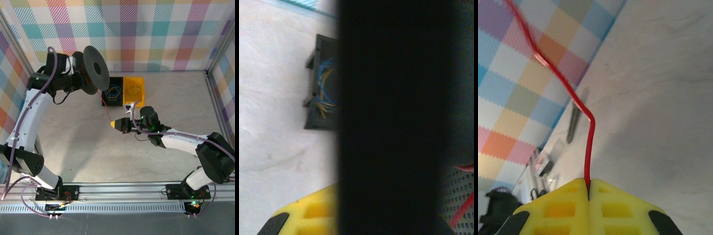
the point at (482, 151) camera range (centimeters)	61
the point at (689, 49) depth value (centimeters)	32
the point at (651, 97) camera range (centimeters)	34
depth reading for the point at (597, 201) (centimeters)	7
